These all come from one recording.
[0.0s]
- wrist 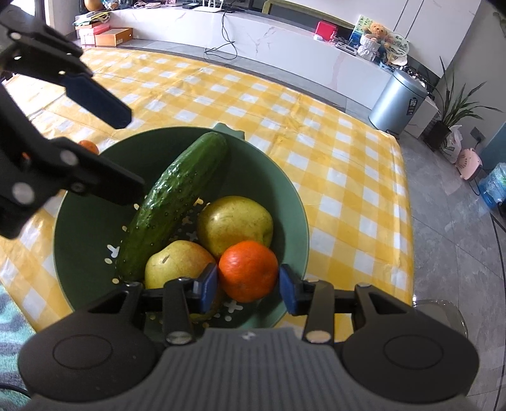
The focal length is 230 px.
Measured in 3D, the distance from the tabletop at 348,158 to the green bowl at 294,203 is 22.6 centimetres.
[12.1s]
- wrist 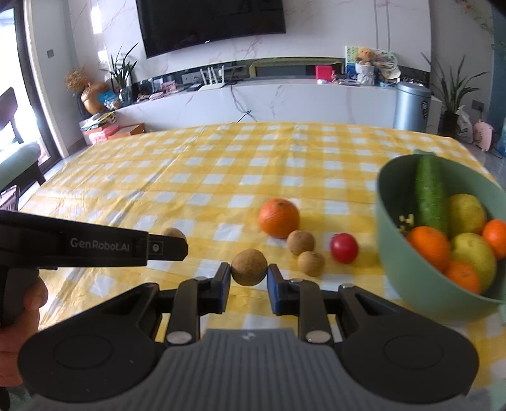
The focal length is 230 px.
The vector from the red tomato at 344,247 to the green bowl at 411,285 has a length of 8.5 centimetres.
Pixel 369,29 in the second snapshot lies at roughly 121.8 centimetres from the camera.
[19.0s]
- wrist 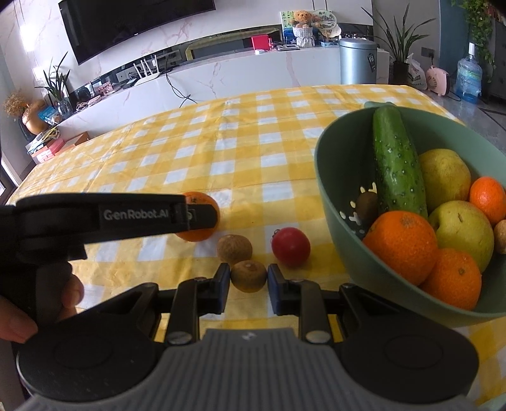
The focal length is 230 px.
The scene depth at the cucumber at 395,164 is 14.3 centimetres.
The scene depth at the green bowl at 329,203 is 11.1 centimetres.
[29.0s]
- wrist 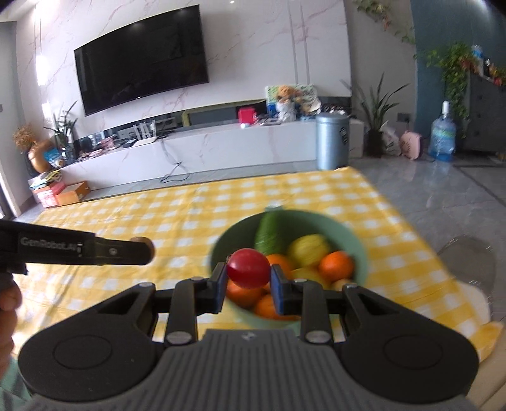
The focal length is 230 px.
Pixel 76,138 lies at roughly 189.6 centimetres from the camera.
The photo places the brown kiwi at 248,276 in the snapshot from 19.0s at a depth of 13.1 centimetres.
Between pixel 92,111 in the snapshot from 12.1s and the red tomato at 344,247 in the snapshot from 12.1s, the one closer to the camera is the red tomato at 344,247 in the snapshot from 12.1s.
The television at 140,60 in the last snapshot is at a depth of 149.2 centimetres.
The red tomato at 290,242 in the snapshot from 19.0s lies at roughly 17.3 centimetres from the camera.
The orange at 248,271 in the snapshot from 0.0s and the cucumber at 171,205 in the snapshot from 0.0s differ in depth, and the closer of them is the orange.
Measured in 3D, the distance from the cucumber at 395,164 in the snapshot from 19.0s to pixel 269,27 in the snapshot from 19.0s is 184.7 centimetres.
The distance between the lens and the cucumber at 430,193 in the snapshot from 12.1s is 18.1 centimetres.
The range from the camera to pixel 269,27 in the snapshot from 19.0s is 138.4 centimetres.
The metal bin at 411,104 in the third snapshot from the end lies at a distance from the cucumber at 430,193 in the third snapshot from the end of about 143.1 centimetres.
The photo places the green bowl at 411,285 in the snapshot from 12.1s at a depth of 13.8 centimetres.
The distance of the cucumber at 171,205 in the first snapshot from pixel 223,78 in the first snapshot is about 36.6 centimetres.
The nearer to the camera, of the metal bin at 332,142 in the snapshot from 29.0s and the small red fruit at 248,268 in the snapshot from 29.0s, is the small red fruit.
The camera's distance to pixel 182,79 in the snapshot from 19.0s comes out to 142.9 centimetres.
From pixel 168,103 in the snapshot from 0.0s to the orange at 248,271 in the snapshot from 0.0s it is 34.3 centimetres.
